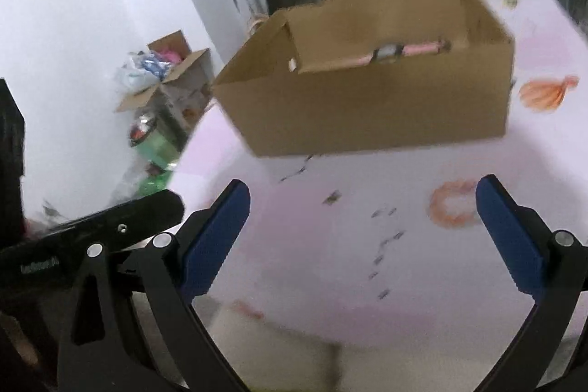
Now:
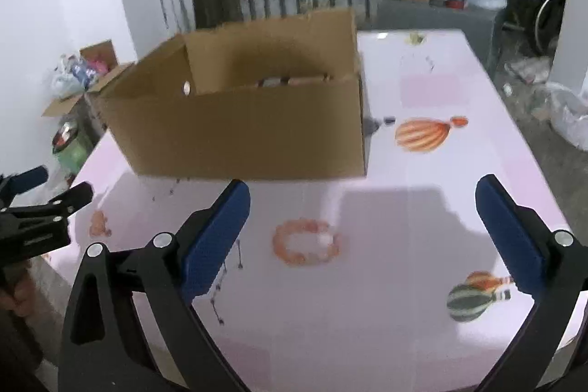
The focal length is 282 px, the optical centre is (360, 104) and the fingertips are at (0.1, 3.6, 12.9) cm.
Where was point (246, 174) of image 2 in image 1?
[378, 145]
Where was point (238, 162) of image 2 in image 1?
[371, 134]
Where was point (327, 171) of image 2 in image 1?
[466, 135]
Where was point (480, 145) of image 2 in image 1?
out of view
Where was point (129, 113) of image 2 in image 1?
[243, 96]
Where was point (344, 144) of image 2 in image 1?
[486, 108]
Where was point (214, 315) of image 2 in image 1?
[380, 287]
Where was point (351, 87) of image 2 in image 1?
[503, 53]
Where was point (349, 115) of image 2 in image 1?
[496, 80]
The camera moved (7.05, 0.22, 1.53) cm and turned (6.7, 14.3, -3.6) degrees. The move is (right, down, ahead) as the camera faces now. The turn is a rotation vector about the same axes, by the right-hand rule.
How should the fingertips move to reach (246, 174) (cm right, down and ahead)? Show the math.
In image 1: (378, 145)
Lens distortion: too large to triangulate
Depth ≈ 25.5 cm
Right of the camera ≈ -11.2 cm
Down from the camera ≈ 6.9 cm
Offset = (right, down, depth) - fingertips = (-11.2, 6.9, 25.5) - (0.1, 3.6, 12.9) = (-11.3, 3.3, 12.6) cm
Is that point where the fingertips would close? no
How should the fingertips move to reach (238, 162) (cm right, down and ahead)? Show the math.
In image 1: (371, 134)
Lens distortion: too large to triangulate
Depth ≈ 24.6 cm
Right of the camera ≈ -11.6 cm
Down from the camera ≈ 5.6 cm
Offset = (right, down, depth) - fingertips = (-11.6, 5.6, 24.6) - (0.1, 3.6, 12.9) = (-11.7, 2.0, 11.7) cm
Is that point where the fingertips would close? no
